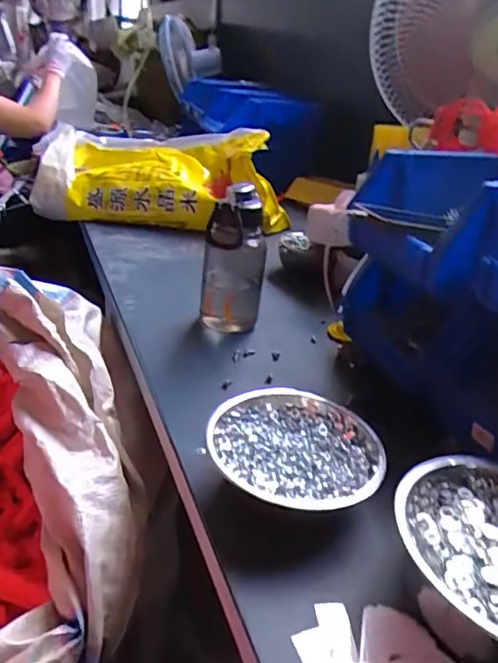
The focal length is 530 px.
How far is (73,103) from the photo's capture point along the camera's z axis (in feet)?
5.713

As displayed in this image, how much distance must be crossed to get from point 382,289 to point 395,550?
0.424 metres

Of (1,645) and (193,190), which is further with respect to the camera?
(193,190)

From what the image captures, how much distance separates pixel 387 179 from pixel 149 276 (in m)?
0.459

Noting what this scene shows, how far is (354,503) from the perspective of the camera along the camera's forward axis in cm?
44.6

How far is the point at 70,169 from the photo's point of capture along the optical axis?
1.270 metres

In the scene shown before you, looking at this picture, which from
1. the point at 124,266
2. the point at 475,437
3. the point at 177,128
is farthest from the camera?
the point at 177,128

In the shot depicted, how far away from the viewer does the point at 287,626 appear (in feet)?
1.307

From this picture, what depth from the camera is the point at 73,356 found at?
0.685m

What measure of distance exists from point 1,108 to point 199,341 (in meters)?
0.995

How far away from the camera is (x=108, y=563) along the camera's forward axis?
0.549 metres

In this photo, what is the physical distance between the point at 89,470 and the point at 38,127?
1.213 m

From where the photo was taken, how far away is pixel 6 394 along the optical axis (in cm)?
86.7

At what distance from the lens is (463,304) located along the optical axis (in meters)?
0.605

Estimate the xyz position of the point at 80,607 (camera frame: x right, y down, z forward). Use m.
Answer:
(-0.168, 0.274, 0.524)

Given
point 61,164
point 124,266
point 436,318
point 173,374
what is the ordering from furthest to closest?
point 61,164 > point 124,266 > point 173,374 > point 436,318

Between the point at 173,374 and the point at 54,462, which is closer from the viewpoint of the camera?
the point at 54,462

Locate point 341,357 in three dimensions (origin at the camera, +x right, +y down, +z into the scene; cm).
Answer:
(13.6, 3.9, 77.7)

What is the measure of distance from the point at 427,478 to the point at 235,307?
17.27 inches

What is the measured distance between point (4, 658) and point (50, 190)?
37.56 inches

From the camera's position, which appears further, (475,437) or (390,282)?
(390,282)

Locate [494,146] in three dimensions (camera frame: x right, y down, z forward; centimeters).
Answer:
(36.8, -27.7, 79.2)

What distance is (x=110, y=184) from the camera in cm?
123.2
